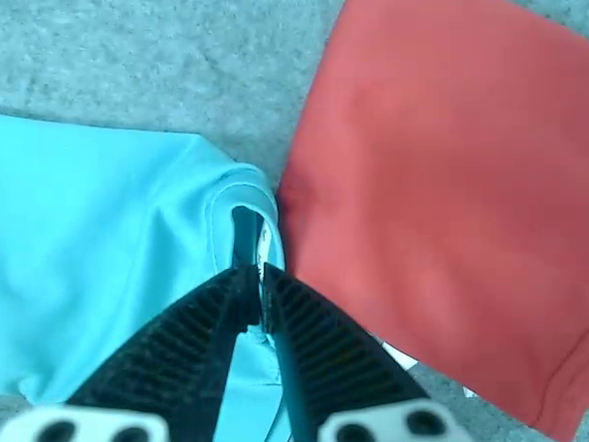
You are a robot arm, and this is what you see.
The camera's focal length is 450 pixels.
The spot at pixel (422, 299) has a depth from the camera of 187mm.
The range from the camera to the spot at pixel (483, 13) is 182mm.
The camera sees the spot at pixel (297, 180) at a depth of 192mm.
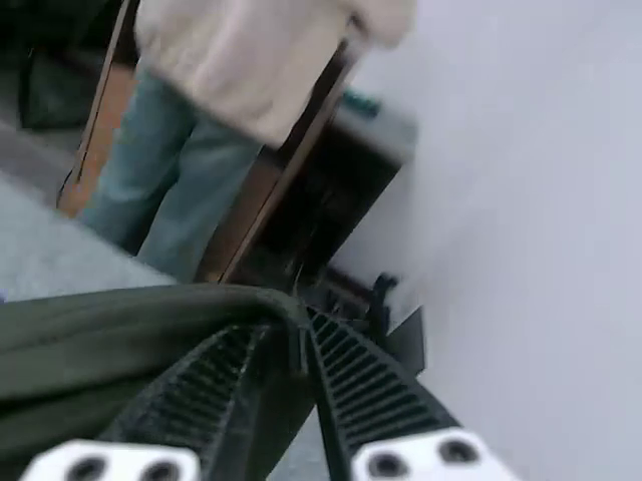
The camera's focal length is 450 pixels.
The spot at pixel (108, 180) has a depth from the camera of 974mm.
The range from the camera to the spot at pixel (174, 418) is 85mm.
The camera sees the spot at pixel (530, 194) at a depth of 1087mm.
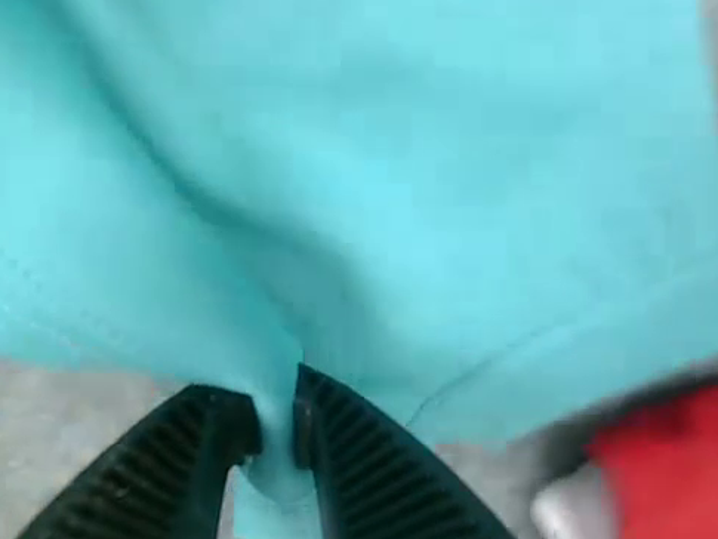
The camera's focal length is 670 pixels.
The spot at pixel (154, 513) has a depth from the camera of 90mm.
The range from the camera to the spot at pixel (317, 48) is 131mm.
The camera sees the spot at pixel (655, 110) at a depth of 138mm.
